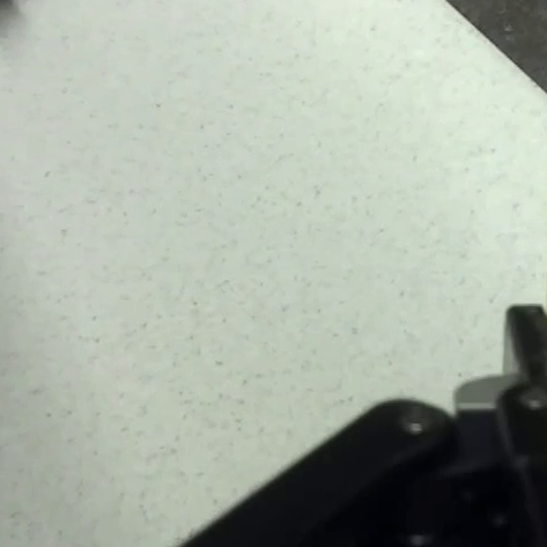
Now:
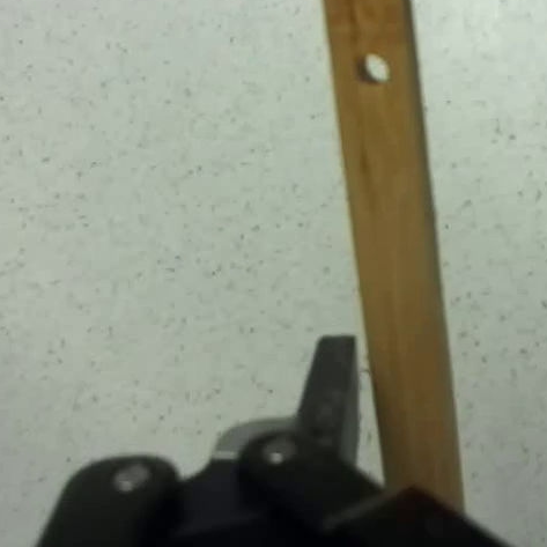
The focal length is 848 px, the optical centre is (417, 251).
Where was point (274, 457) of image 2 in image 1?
on the gripper
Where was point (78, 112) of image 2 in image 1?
[256, 328]
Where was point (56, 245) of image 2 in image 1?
[207, 440]
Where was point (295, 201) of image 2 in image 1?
hidden
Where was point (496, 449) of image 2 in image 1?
out of view
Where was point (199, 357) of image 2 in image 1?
out of view
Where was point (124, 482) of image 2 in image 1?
on the gripper
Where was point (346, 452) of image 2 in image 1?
on the gripper
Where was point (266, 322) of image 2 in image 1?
out of view
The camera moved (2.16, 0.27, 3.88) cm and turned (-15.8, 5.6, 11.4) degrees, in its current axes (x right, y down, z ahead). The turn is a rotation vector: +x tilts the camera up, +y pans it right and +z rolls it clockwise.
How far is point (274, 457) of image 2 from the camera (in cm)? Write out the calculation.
In image 1: it moves with the camera, so can't triangulate
Depth ≈ 11.3 cm
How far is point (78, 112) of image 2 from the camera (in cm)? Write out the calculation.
In image 1: (256, 328)
Lens distortion: small
With the camera's turn undone = (256, 328) rotated by (15.8, -5.6, -11.4) degrees = (162, 133)
Disparity in x = 162 - 78 = 84 px
Pixels from centre = 162 - 417 = -255 px
Depth = (focal length · move right - pixels from centre · move ahead) / disparity = (848 · 2.16 - (-255) · 3.88) / 84 = (1831.68 - (-989.4)) / 84 = 2821.08 / 84 = 33.6 cm
